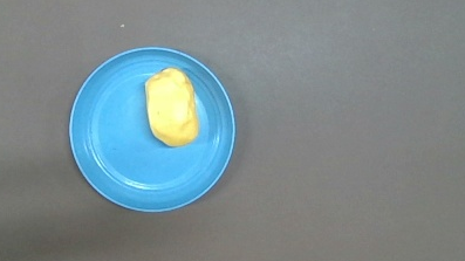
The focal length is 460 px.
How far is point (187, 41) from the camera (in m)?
0.56
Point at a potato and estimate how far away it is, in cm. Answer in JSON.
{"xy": [170, 109], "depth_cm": 51.1}
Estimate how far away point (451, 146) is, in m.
0.57
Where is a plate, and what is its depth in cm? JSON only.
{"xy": [110, 151], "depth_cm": 55.7}
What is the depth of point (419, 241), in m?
0.58
